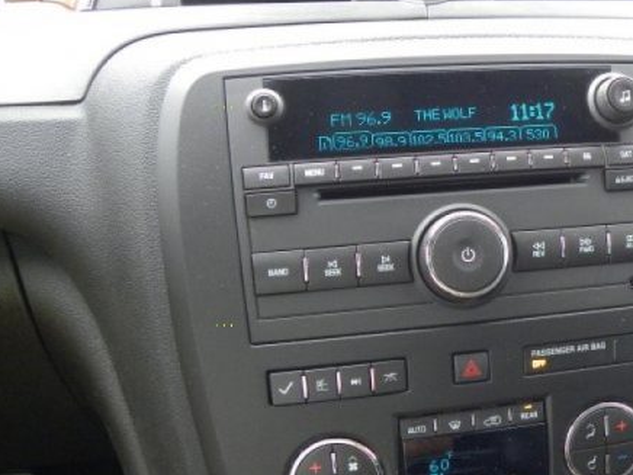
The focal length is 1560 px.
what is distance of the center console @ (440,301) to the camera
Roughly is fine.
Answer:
Roughly 73 centimeters from the viewpoint.
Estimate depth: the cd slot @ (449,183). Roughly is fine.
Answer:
It's about 74 centimeters away.
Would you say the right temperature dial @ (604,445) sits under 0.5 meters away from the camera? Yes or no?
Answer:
No.
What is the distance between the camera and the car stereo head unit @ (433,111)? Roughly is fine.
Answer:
Approximately 74 centimeters.
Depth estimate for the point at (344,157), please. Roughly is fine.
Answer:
Estimated at 72 centimeters.
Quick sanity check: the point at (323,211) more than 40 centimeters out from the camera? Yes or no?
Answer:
Yes.
